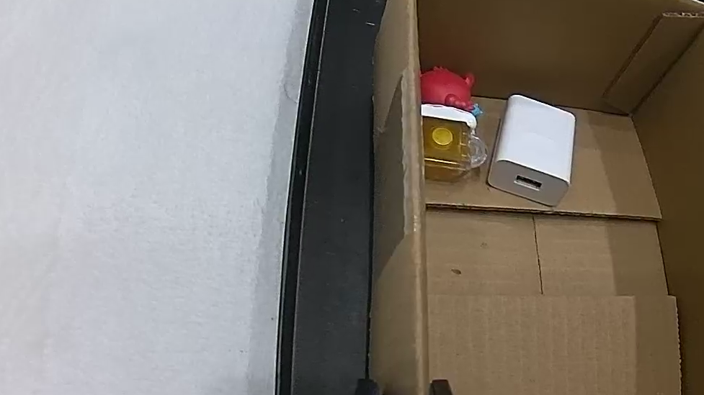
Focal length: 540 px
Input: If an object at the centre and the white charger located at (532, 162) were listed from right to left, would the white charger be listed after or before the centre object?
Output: before
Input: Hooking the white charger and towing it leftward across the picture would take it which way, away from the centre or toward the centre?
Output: toward the centre
